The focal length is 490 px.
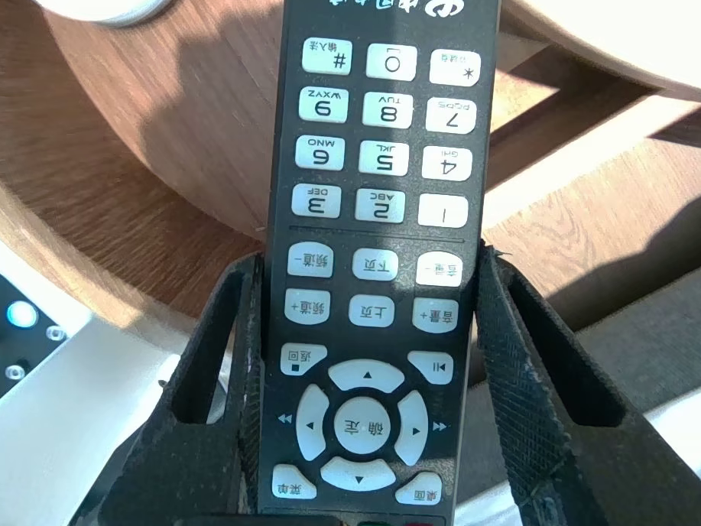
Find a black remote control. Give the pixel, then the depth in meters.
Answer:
(379, 216), 0.111 meters

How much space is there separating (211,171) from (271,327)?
0.183 m

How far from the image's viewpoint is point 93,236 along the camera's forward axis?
195mm

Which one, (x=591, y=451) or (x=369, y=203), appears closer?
(x=591, y=451)

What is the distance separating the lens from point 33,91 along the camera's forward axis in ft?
0.706

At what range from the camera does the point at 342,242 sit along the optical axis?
0.111 metres

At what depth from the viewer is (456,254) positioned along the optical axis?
0.114 metres

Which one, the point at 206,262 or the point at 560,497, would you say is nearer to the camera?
the point at 560,497

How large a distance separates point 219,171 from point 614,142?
18.9 centimetres

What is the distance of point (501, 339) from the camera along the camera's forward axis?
0.100 meters

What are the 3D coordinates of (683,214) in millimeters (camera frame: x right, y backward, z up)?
(464, -737, 68)

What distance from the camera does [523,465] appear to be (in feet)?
0.294

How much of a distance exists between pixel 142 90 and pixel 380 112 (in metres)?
0.197

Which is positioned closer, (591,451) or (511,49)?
(591,451)

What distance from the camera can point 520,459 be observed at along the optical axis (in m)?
0.091

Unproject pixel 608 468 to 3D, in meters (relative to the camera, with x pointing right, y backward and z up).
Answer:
(0.036, -0.073, -0.029)

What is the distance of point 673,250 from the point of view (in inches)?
29.59

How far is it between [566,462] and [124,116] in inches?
10.44
